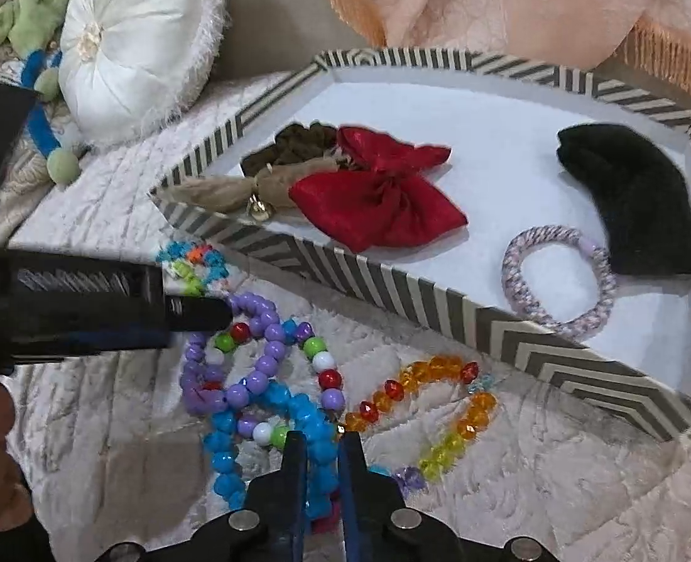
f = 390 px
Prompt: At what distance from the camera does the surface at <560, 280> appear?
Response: approximately 0.157 m

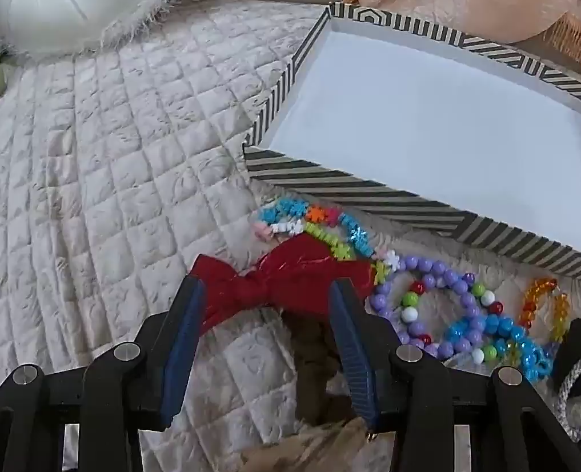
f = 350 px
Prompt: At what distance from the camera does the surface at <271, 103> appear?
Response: approximately 0.239 m

